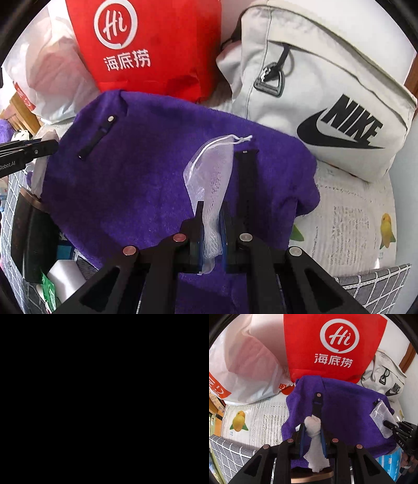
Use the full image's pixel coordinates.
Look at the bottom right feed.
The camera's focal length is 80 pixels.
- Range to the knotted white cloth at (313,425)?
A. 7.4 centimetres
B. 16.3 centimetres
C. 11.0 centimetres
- C
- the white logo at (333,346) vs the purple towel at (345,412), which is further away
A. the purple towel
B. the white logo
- A
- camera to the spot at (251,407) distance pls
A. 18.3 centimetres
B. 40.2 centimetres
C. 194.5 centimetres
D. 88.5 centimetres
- A
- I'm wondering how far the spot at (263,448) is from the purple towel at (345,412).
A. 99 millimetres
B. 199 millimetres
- B
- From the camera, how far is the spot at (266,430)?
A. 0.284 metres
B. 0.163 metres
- B
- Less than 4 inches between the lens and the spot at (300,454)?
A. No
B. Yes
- B
